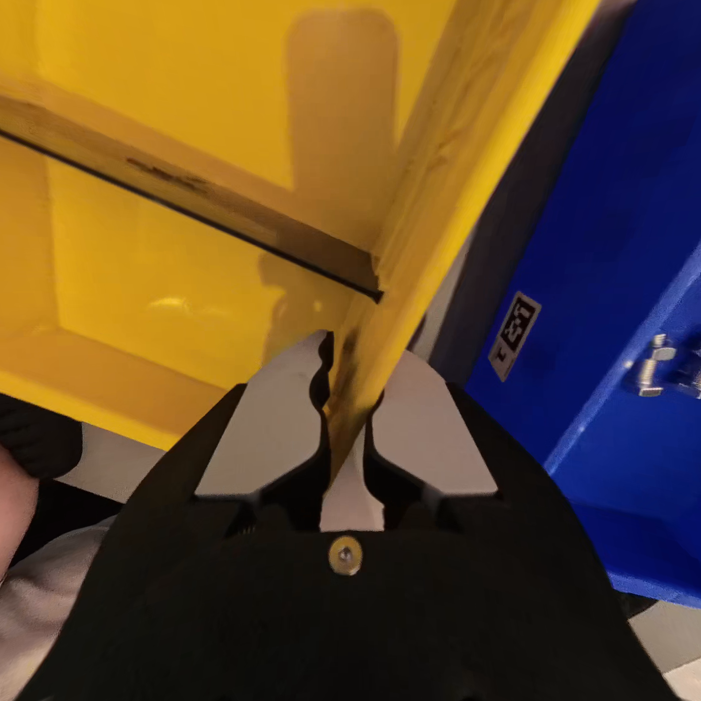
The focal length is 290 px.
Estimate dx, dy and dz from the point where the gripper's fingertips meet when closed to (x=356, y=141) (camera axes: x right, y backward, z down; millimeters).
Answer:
(4, 3, -95)

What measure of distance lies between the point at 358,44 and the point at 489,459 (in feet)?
0.56

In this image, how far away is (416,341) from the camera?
18.8cm

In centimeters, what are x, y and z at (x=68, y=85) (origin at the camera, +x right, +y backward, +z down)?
(-14.2, -14.8, -13.4)

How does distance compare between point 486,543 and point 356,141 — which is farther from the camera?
point 356,141

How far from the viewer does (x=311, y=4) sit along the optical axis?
124 mm

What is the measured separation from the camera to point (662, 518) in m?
0.22

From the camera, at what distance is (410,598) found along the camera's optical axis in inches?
1.79

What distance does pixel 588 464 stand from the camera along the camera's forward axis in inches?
8.38

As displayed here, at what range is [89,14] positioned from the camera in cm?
13.6

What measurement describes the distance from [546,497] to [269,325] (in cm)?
16.8

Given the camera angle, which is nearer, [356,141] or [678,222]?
[678,222]

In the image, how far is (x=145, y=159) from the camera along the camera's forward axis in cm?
14.6

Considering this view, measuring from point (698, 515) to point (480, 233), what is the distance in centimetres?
25.4

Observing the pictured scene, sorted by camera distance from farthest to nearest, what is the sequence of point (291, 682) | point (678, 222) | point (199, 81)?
point (199, 81)
point (678, 222)
point (291, 682)

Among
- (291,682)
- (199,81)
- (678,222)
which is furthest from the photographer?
(199,81)

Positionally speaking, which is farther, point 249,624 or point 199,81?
point 199,81

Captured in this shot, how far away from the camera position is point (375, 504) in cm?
25.9

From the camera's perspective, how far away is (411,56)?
126mm

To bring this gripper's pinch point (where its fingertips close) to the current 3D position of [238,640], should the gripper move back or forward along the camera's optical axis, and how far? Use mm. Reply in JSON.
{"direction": "back", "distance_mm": 104}

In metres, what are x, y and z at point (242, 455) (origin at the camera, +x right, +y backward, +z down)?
(-0.027, -0.072, 0.026)

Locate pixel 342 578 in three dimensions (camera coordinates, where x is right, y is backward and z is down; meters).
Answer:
(-0.001, -0.048, 0.037)

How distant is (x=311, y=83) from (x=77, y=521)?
58.6 centimetres

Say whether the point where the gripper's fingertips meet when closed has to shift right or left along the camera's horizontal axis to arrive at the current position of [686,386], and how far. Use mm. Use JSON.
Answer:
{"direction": "right", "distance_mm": 193}

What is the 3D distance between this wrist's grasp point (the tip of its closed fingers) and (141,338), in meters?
0.16

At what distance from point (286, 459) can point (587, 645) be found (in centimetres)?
5.9

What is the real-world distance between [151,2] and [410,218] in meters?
0.15
